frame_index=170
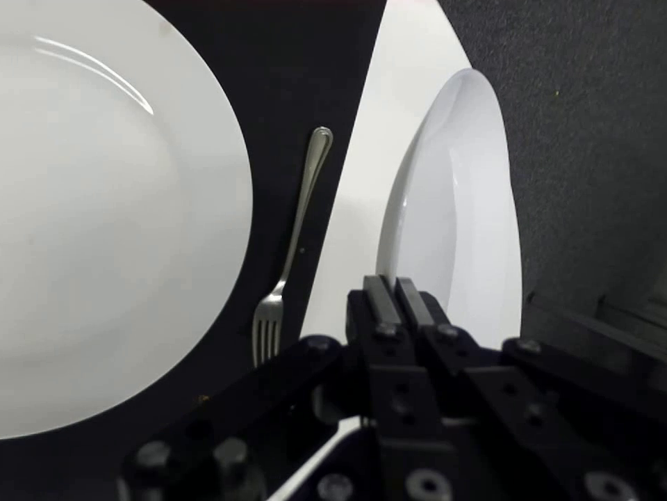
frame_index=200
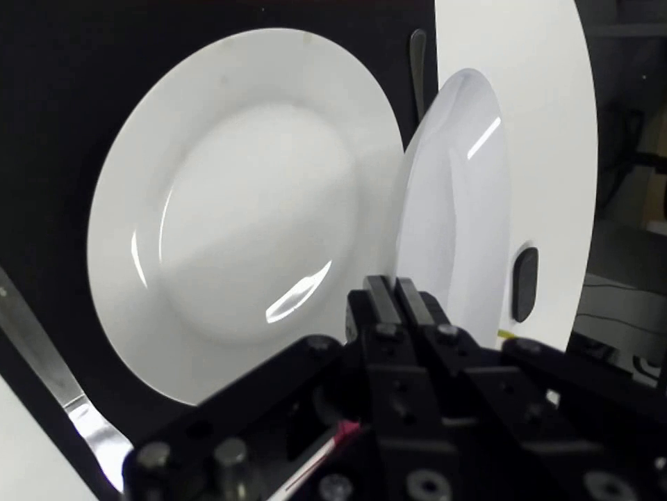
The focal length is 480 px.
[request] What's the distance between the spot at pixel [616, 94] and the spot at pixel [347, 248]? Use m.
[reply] 2.86 m.
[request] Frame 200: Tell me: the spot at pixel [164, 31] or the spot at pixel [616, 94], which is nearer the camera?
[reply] The spot at pixel [164, 31].
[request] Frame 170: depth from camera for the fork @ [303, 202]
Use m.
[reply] 0.34 m.
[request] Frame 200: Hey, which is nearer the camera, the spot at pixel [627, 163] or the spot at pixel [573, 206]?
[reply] The spot at pixel [573, 206].
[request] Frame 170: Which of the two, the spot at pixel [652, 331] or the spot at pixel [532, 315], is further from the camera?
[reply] The spot at pixel [652, 331].
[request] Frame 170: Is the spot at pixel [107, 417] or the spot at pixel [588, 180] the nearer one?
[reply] The spot at pixel [107, 417].
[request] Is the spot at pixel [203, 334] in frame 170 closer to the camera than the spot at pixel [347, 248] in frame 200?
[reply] Yes.
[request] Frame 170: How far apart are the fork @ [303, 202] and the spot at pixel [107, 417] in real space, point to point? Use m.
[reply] 0.20 m.
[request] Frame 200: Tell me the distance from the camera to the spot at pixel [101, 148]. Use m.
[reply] 0.23 m.
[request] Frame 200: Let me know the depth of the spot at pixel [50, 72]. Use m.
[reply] 0.21 m.
